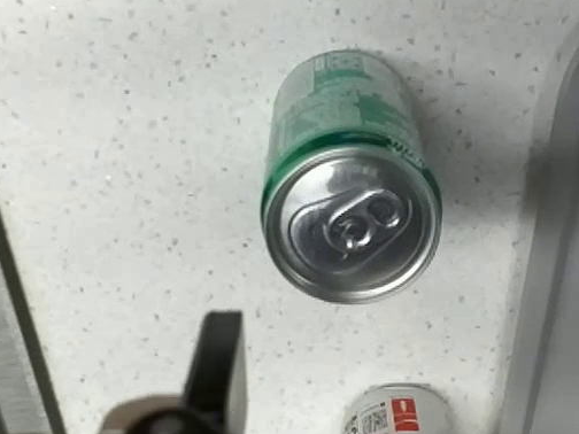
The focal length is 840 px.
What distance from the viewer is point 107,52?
0.338 m

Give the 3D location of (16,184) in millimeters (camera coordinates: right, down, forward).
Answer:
(-117, -14, 365)

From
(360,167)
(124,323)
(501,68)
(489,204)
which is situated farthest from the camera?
(124,323)

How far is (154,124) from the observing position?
0.351m

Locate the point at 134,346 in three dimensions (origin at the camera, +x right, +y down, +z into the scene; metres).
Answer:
(-0.074, 0.062, 0.402)

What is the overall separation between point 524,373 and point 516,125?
0.385ft

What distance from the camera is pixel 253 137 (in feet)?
1.157

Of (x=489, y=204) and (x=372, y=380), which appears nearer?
(x=489, y=204)

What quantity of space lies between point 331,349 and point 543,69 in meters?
0.161

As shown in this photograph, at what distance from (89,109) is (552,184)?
7.64 inches

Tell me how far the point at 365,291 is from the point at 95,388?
202 millimetres

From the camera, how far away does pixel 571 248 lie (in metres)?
0.368

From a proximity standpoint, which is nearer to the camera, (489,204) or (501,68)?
(501,68)

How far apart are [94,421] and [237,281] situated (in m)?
0.112

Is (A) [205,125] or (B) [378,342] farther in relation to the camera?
(B) [378,342]

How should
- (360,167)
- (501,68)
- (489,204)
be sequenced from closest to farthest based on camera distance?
(360,167) < (501,68) < (489,204)

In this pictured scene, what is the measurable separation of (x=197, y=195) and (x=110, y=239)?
45 millimetres

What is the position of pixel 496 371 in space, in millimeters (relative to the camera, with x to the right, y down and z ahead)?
(101, 76, 405)

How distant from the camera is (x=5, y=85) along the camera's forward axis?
345 millimetres

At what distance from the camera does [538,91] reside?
0.341m

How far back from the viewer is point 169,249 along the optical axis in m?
0.377

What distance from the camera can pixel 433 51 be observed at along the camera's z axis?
1.098 feet

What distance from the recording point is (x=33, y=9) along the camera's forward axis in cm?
33.1
